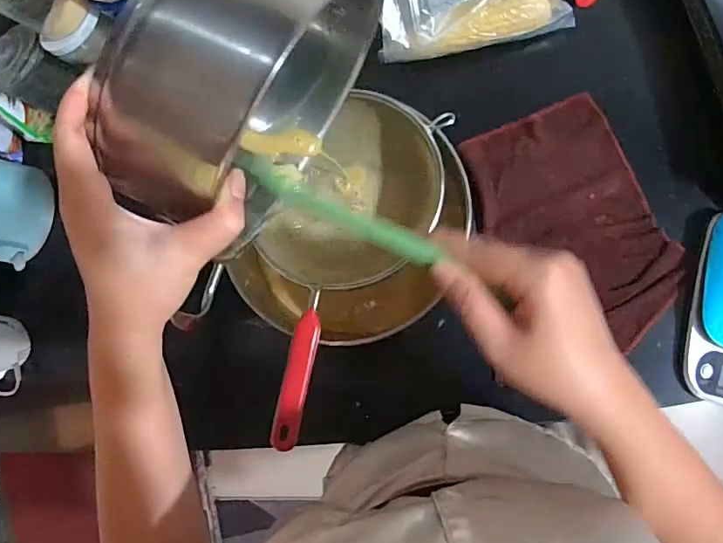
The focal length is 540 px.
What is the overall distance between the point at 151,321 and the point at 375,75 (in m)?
0.891

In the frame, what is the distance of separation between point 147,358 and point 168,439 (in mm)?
56

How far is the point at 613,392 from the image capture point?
28.3 cm

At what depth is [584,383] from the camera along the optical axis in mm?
279

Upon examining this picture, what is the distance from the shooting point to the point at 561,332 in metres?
0.278

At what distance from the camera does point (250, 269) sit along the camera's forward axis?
0.511m

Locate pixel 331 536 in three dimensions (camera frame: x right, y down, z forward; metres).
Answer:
(-0.013, 0.127, 0.237)

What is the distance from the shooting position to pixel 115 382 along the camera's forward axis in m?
0.281

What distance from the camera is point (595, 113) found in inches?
21.25

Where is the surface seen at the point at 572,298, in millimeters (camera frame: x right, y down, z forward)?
(116, 12, 280)

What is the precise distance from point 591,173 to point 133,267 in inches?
18.61

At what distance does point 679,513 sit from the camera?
0.886 feet

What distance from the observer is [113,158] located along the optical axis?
0.260m

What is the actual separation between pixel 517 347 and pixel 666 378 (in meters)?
0.324

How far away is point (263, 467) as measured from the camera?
4.451ft

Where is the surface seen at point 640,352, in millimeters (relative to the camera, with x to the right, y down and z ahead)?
(297, 76, 511)
